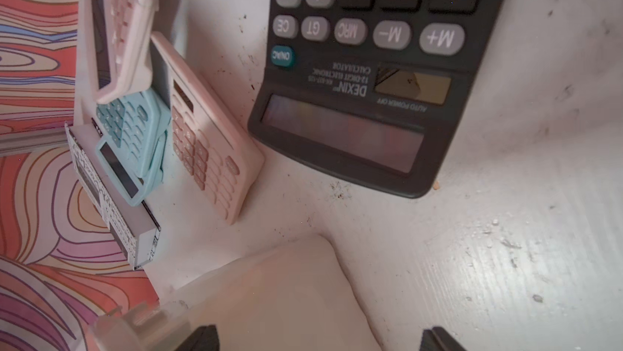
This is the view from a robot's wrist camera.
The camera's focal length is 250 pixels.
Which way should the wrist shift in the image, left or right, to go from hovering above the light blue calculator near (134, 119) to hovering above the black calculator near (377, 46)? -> right
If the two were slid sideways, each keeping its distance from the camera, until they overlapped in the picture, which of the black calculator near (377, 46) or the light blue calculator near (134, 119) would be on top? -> the black calculator
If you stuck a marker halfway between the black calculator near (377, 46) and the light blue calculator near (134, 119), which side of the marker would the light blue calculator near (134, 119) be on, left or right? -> left
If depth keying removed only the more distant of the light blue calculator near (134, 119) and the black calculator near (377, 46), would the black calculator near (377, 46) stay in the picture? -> yes
